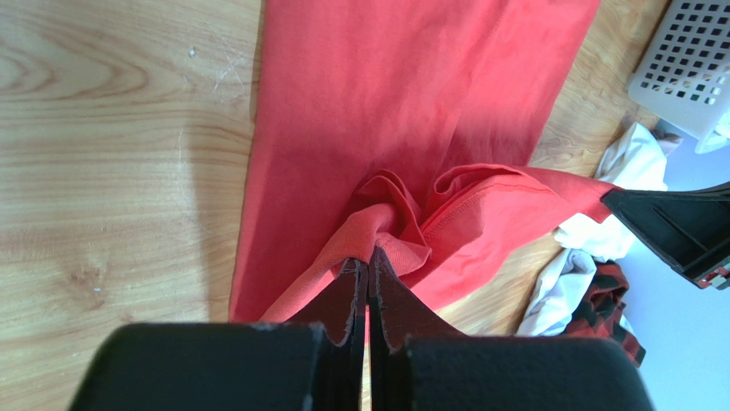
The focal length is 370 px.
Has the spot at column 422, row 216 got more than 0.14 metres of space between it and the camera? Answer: Yes.
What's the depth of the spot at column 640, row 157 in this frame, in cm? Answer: Its depth is about 51.1 centimetres.
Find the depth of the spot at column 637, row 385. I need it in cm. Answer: 3.1 centimetres.
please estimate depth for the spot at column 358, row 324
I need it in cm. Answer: Estimated at 7.5 centimetres.
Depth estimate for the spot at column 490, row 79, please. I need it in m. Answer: About 0.281 metres.
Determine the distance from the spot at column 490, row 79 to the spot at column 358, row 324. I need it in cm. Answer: Estimated: 25.7 centimetres.
